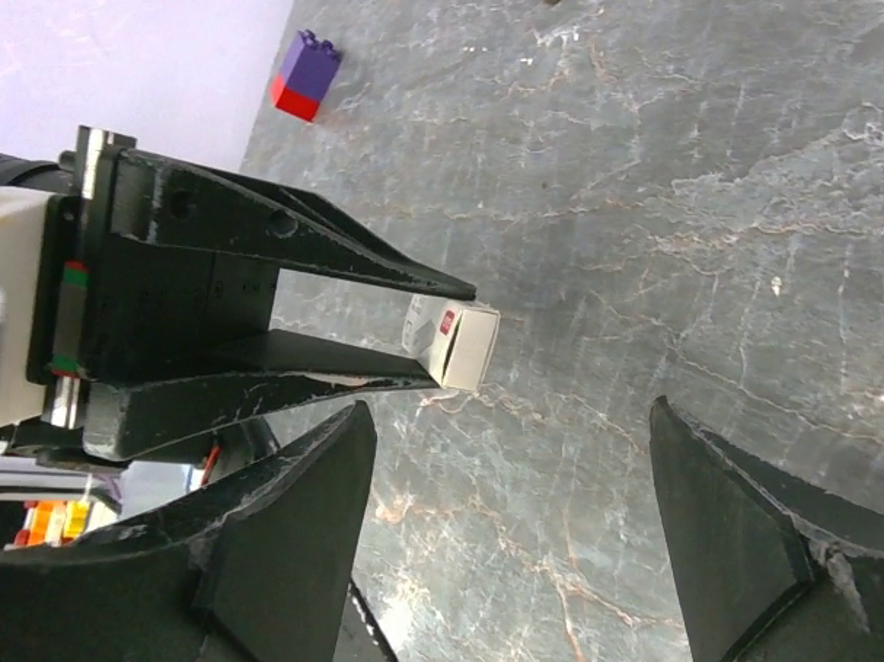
> The purple-and-red block, length end to end in centimeters?
6.3
> So how far away from us is the purple-and-red block in this picture in centimeters?
49.5
